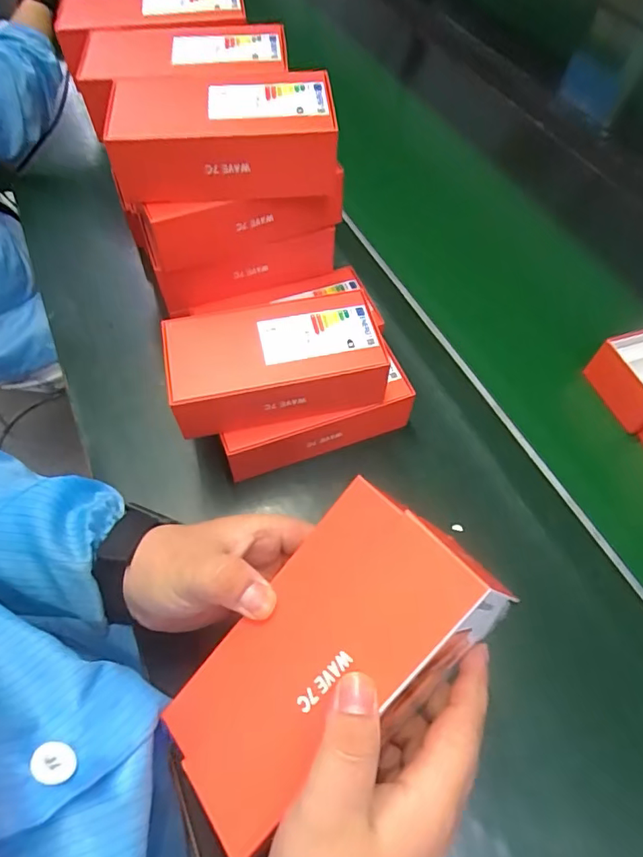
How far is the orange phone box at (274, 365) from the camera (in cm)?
45.6
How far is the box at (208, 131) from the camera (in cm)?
44.4
